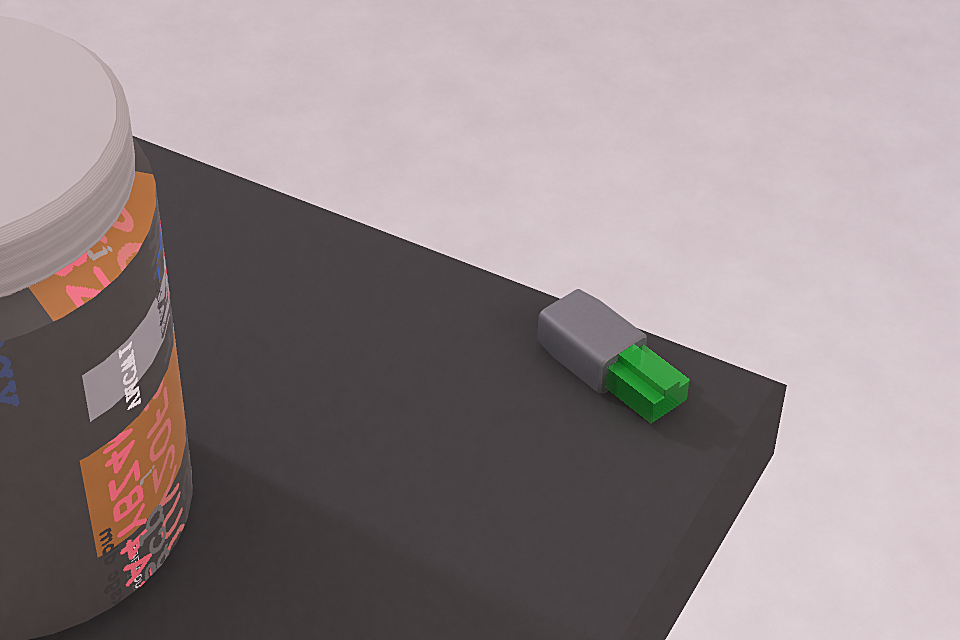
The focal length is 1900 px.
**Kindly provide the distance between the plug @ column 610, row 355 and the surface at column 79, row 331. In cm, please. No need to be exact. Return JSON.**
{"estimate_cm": 14}

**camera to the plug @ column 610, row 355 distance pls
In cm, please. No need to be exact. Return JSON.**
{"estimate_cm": 43}

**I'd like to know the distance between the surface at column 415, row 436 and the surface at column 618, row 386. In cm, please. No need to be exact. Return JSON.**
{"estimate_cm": 5}

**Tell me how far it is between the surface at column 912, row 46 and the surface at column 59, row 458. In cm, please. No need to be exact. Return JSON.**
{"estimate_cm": 168}

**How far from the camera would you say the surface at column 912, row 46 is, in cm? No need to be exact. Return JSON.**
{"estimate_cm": 191}

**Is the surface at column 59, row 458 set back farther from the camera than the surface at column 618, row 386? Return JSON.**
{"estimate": false}

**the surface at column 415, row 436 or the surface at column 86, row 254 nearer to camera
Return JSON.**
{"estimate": "surface at column 86, row 254"}

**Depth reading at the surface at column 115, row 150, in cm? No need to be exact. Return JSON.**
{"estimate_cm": 33}

